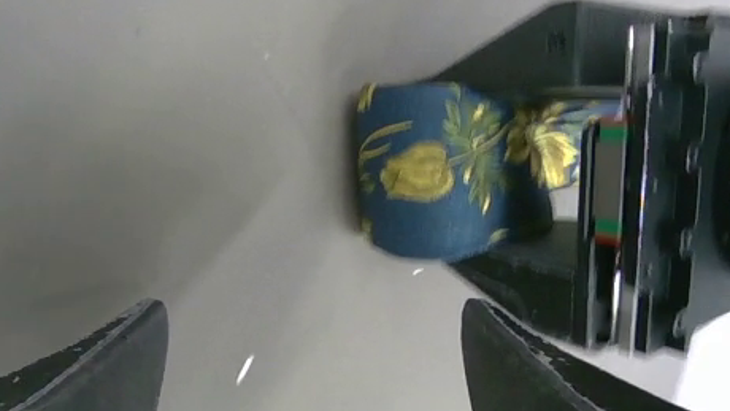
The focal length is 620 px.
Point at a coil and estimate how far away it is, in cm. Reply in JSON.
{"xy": [434, 164], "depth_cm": 17.4}
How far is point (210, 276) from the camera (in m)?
0.17
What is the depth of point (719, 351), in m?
0.73
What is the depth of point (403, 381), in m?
0.26
